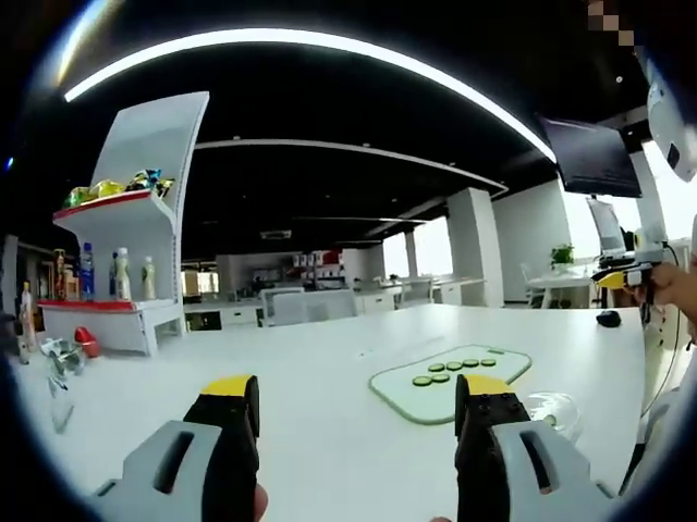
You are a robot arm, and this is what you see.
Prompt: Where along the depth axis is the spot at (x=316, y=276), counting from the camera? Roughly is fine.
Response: approximately 5656 millimeters

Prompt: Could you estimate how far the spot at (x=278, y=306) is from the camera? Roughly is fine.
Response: approximately 1115 millimeters

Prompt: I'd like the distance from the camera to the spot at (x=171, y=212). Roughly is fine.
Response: approximately 715 millimeters

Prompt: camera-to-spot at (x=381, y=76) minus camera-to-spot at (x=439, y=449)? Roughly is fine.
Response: approximately 1574 millimeters

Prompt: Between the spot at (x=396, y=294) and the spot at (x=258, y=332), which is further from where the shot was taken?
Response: the spot at (x=396, y=294)

